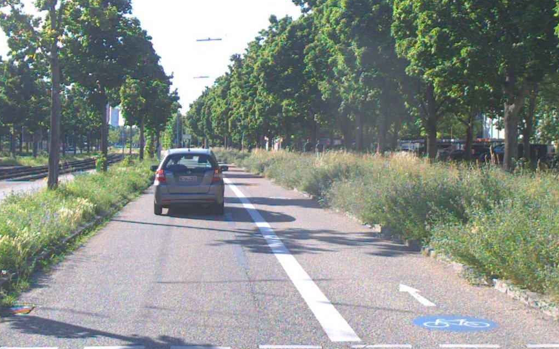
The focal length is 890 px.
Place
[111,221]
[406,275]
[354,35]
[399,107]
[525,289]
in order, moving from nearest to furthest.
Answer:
[525,289]
[406,275]
[111,221]
[354,35]
[399,107]

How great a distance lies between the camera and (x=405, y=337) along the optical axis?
7.43 metres

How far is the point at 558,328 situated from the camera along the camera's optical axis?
7779mm

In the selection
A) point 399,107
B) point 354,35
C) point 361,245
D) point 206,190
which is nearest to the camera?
point 361,245

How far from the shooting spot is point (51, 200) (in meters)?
17.5

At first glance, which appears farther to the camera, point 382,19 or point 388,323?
point 382,19

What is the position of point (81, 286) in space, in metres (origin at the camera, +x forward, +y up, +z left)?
(10.31, -1.24, 2.31)

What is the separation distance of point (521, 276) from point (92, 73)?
23.9m

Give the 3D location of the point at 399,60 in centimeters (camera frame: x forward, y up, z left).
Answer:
(3954, 481, -529)

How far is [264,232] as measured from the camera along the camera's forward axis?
16515 mm

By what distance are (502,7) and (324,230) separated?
17.1 m

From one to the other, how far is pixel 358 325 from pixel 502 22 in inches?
965

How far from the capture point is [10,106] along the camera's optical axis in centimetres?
6791

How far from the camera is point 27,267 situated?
10.8 m

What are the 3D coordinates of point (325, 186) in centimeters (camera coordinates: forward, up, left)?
(2314, -29, -118)

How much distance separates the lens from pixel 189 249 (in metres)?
13.8

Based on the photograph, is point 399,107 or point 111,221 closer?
point 111,221

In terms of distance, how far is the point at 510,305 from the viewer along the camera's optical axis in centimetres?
893

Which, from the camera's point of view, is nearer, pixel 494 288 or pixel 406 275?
pixel 494 288

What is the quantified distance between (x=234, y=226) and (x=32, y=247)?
644 centimetres

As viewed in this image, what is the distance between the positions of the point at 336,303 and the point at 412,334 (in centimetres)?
156

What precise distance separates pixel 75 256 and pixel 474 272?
583 cm

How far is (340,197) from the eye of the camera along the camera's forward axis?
21031 mm
